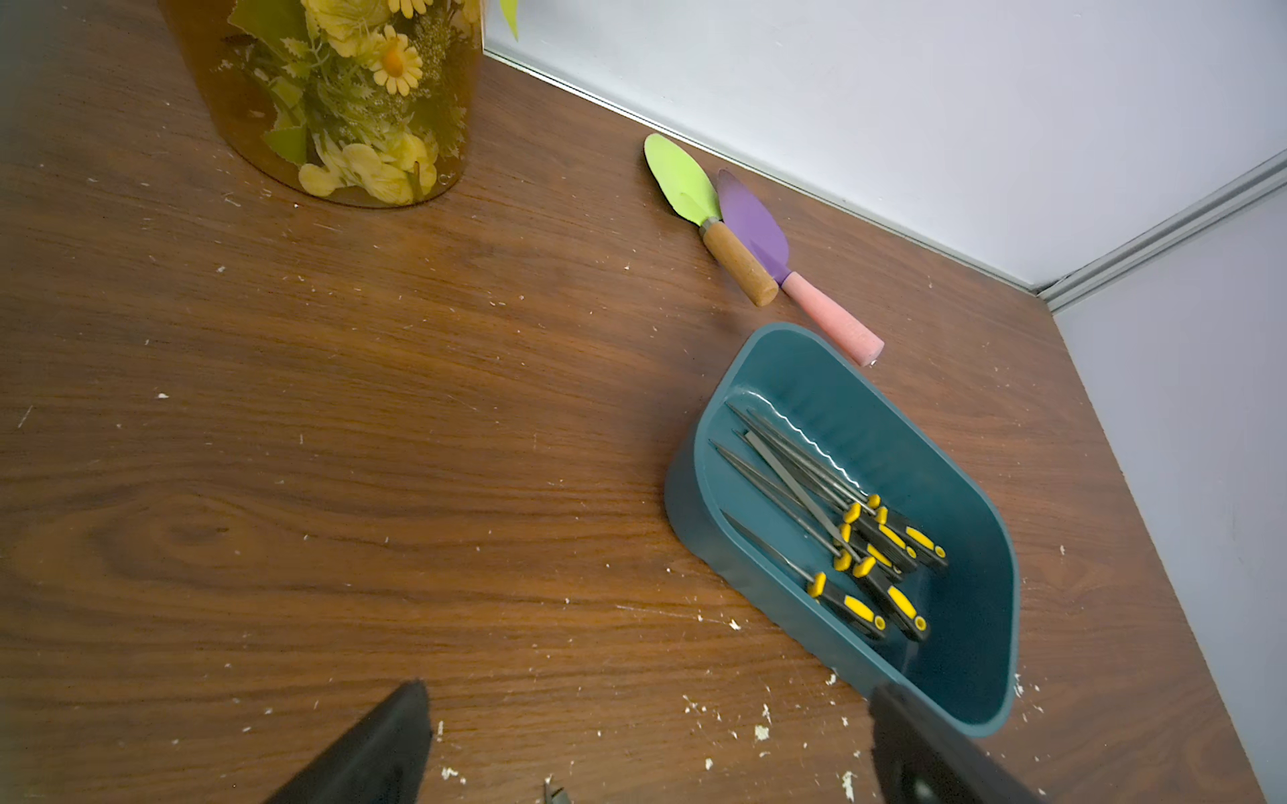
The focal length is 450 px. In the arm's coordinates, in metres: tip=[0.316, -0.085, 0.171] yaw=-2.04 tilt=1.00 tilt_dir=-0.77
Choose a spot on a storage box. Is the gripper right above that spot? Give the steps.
Storage box: at (686, 500)
Where the gripper would land: (508, 686)
Error right in the image: about 0.077 m
Error up in the image: about 0.085 m
Image right, in the arm's axes = (cos(yaw), sin(yaw)) = (cos(-2.04), sin(-2.04)) = (-0.452, -0.892)
Image up, in the arm's axes = (-sin(yaw), cos(yaw)) = (0.892, -0.452)
Move = error right * image right + error up * image up = 0.077 * (-0.452, -0.892) + 0.085 * (0.892, -0.452) = (0.041, -0.107) m
Target = tip + move = (0.316, -0.085) + (0.041, -0.107) = (0.357, -0.192) m
Distance to move = sqrt(0.041^2 + (-0.107)^2) = 0.115 m
Lined up (within 0.02 m)? 0.115 >= 0.02, so no
